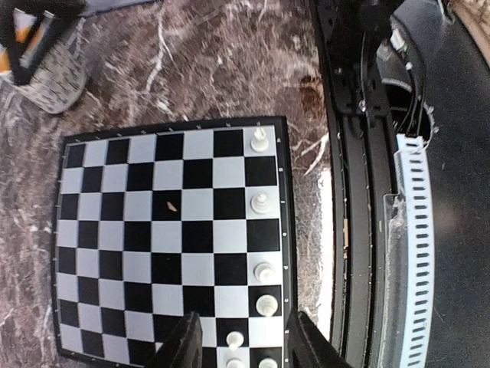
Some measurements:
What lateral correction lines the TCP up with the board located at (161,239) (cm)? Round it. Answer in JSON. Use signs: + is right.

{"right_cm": -8}

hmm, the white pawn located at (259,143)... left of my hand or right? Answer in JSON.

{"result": "right"}

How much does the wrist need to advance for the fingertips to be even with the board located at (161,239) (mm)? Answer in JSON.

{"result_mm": 143}

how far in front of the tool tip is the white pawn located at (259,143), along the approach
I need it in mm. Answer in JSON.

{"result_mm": 193}

